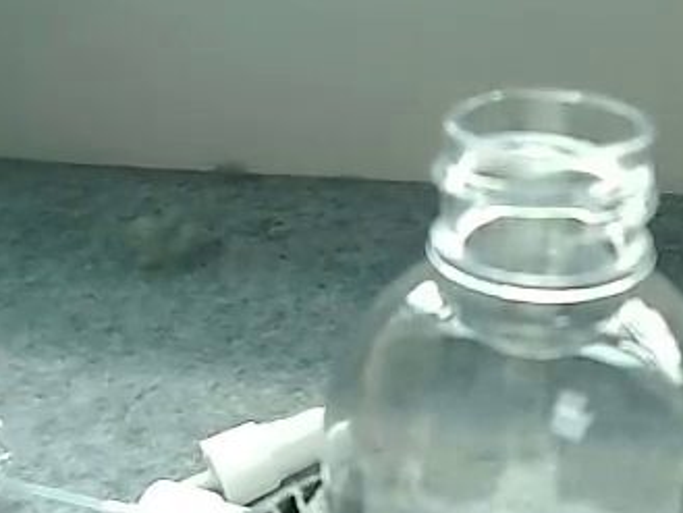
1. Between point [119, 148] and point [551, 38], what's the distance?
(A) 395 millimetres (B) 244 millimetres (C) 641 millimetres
(B) 244 millimetres
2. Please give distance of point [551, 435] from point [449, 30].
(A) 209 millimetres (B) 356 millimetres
(B) 356 millimetres
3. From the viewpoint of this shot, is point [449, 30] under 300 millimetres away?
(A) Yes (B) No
(B) No
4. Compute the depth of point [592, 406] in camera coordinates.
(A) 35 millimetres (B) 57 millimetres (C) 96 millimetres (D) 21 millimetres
(C) 96 millimetres
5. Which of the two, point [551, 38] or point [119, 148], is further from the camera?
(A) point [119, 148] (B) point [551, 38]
(A) point [119, 148]
